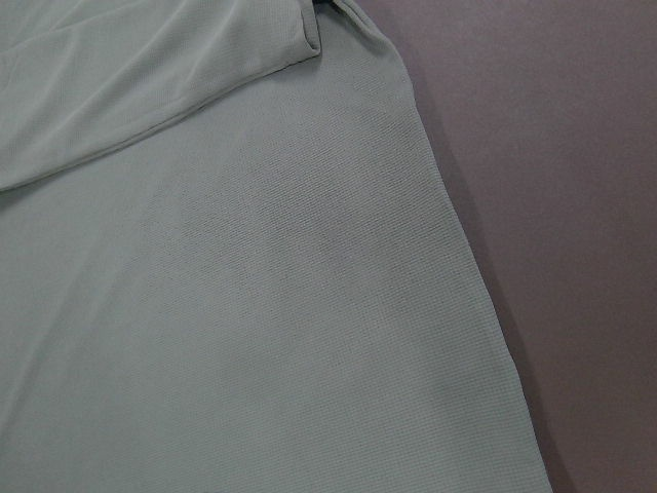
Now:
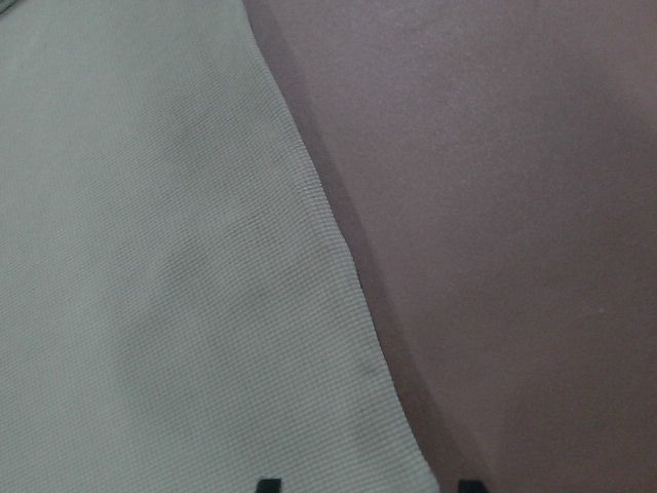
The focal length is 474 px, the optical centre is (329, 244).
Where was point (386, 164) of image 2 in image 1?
[546, 303]
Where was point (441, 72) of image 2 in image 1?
[596, 237]
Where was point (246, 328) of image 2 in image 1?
[432, 409]
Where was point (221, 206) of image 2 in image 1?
[410, 312]
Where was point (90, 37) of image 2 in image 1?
[292, 144]
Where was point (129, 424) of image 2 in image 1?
[338, 462]
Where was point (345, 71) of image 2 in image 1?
[515, 220]
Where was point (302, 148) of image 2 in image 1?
[479, 280]
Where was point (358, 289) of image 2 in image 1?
[522, 397]
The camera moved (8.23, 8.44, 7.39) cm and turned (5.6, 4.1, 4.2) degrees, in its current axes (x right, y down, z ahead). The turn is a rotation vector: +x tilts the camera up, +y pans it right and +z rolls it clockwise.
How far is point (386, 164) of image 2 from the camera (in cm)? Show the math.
Match in image 1: (546, 303)
Lens distortion: small
With the camera's turn undone = (546, 303) rotated by (-5.6, -4.1, -4.2) degrees = (514, 334)
Disparity in y = 334 - 164 = 170 px
Pixels from centre = 334 - 244 = 90 px
Depth = (focal length * move down - pixels from centre * move ahead) / disparity = (474 * 8.44 - 90 * 7.39) / 170 = (4000.56 - 665.1) / 170 = 3335.46 / 170 = 19.6 cm
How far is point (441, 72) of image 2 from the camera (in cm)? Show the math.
Match in image 1: (596, 237)
Lens distortion: small
With the camera's turn undone = (596, 237) rotated by (-5.6, -4.1, -4.2) degrees = (554, 265)
Disparity in y = 265 - 72 = 193 px
Pixels from centre = 265 - 244 = 21 px
Depth = (focal length * move down - pixels from centre * move ahead) / disparity = (474 * 8.44 - 21 * 7.39) / 193 = (4000.56 - 155.19) / 193 = 3845.37 / 193 = 19.9 cm
